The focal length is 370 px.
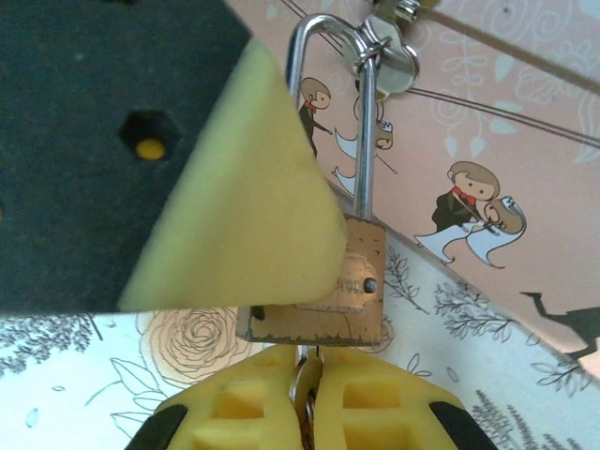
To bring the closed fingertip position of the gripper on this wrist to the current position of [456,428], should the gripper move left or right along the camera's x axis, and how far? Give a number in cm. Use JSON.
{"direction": "right", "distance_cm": 2.3}

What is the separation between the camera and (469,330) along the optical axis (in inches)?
5.19

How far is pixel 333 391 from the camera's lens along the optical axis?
0.068 m

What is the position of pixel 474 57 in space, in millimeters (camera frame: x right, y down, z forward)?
(52, -50, 109)

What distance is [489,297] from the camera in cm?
13.8

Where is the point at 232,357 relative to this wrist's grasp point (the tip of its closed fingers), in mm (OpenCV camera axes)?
(-25, 9, 31)

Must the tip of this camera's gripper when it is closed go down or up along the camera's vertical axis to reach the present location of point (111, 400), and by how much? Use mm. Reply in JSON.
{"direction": "down", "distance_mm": 20}

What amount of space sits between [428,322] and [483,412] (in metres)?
0.032

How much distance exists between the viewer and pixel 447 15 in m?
0.107

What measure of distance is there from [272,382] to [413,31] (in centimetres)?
10.9

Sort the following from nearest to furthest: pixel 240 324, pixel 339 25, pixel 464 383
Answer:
pixel 240 324, pixel 339 25, pixel 464 383

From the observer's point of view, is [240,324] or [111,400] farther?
[111,400]

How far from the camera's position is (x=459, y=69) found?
112 mm

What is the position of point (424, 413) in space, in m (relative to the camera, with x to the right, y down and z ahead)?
(0.020, 0.031, 0.060)

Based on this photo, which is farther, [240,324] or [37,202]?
[240,324]

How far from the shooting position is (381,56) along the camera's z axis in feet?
0.358

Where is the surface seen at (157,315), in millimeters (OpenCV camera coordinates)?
(-52, 33, 131)

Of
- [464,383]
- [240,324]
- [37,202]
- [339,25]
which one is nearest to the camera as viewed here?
[37,202]

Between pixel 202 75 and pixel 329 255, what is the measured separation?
0.116ft

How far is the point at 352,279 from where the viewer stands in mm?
71

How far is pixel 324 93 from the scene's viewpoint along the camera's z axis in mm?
140

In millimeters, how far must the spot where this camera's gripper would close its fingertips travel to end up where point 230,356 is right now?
41

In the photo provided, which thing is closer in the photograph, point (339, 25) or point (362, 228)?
point (362, 228)

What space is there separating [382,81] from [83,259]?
10.9 centimetres

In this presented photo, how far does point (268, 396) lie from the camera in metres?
0.070

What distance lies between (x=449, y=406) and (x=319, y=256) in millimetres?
34
